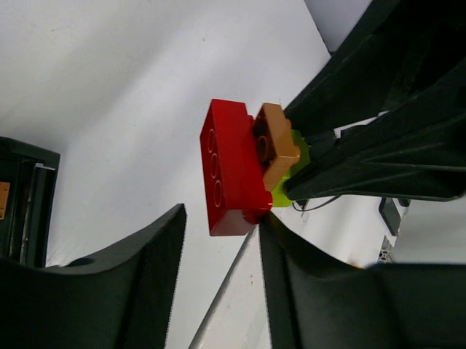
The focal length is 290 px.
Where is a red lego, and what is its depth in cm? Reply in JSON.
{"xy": [238, 199], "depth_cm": 11.6}
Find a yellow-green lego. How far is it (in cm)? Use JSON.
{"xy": [280, 200], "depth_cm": 14.5}
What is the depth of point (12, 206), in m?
0.242
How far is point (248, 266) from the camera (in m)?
0.451
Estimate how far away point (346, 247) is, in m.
0.693
